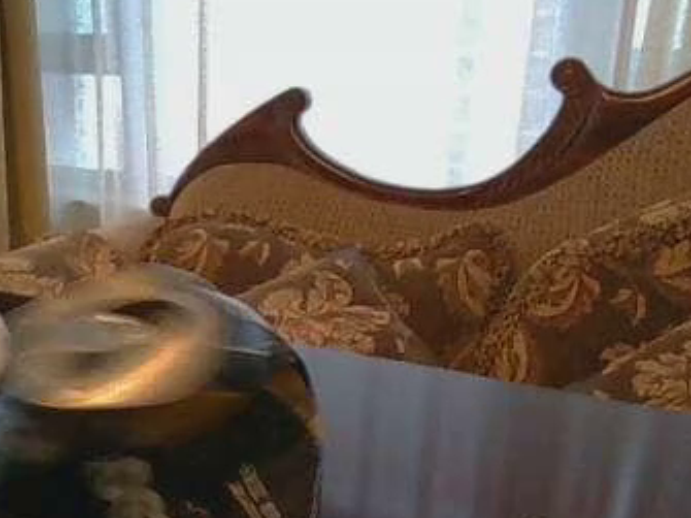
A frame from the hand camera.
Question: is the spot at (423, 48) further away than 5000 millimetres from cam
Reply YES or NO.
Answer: NO

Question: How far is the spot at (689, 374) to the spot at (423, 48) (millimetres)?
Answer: Around 1301 millimetres

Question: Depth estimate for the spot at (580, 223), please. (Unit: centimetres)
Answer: Around 150 centimetres

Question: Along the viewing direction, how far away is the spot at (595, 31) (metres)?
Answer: Around 2.04 metres

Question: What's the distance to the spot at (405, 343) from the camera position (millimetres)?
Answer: Around 1279 millimetres

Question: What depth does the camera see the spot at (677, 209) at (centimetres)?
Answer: Around 130 centimetres

